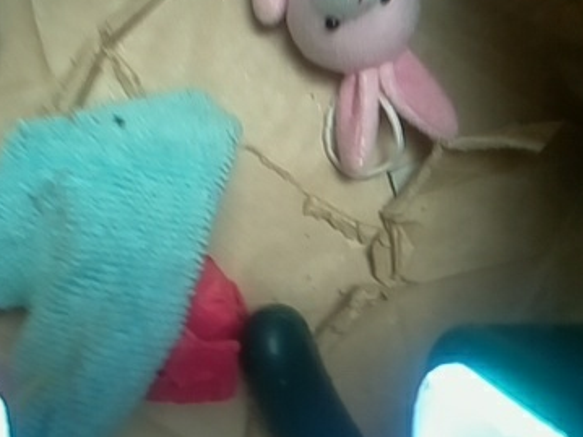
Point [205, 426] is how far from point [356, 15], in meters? 0.133
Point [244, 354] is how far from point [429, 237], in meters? 0.073
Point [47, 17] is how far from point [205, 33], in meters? 0.053
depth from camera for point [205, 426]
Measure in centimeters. 17.3
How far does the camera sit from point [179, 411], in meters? 0.171
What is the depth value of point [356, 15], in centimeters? 14.7
